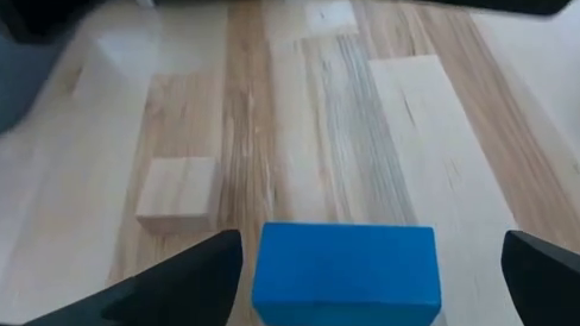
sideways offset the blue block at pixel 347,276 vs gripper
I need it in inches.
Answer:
0.3 to the left
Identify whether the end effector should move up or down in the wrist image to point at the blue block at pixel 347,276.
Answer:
down
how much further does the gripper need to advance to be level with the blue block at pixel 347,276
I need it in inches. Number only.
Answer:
0.4
